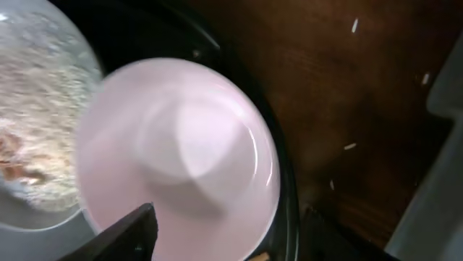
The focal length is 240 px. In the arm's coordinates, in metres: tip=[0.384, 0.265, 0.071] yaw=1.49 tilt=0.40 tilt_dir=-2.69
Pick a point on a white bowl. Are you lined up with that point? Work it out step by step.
White bowl: pixel (181, 151)
Where the gripper would land: (251, 172)
Error right in the image ≈ -0.052 m
Error up in the image ≈ 0.012 m
Image right, in the arm's axes = (cos(yaw), sin(yaw)) = (cos(1.49), sin(1.49)) = (0.081, 0.997)
Image up, in the arm's axes = (-sin(yaw), cos(yaw)) = (-0.997, 0.081)
Move = error right × image right + error up × image up = -0.052 × (0.081, 0.997) + 0.012 × (-0.997, 0.081) = (-0.016, -0.051) m
Target = tip + move = (0.384, 0.265) + (-0.016, -0.051) = (0.368, 0.214) m
Length of the move = √((-0.016)² + (-0.051)²) = 0.053 m
Lined up (within 0.02 m)? 0.053 ≥ 0.02, so no
